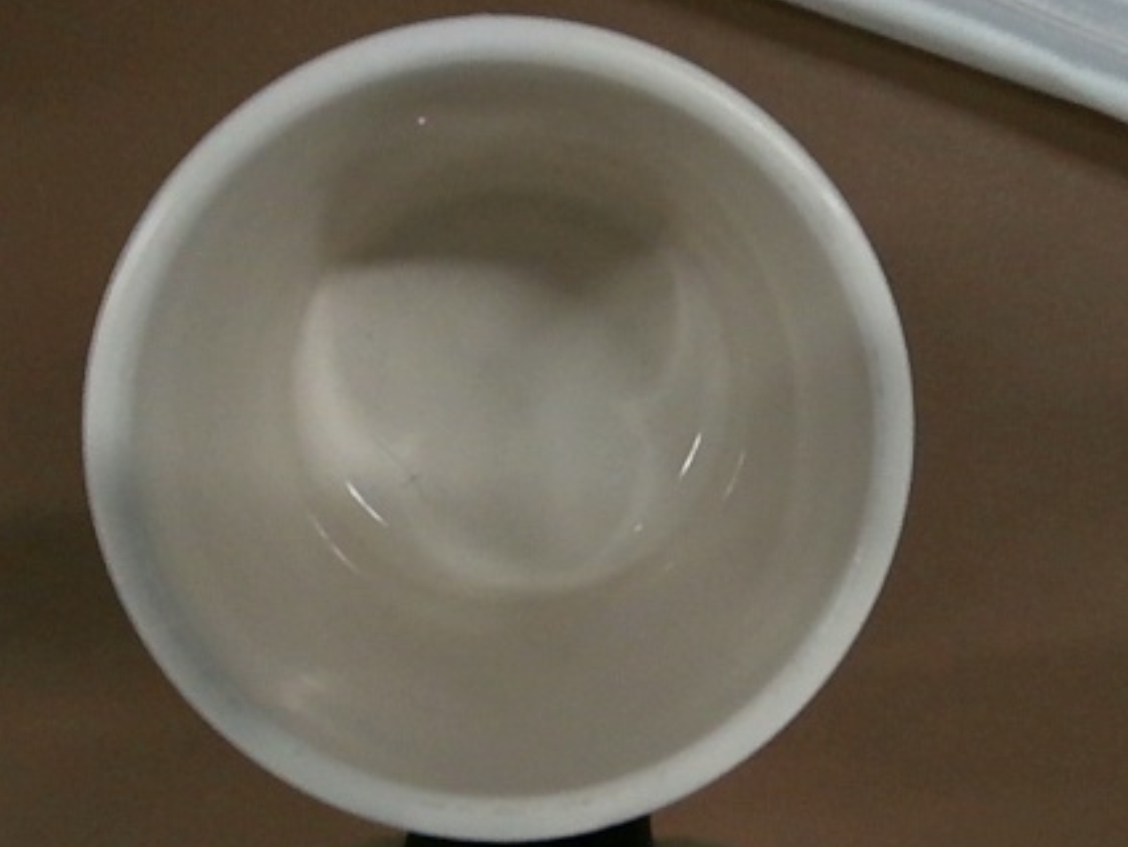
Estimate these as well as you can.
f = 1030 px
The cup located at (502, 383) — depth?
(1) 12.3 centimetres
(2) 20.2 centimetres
(2) 20.2 centimetres
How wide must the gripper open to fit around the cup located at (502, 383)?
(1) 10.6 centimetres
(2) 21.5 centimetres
(1) 10.6 centimetres
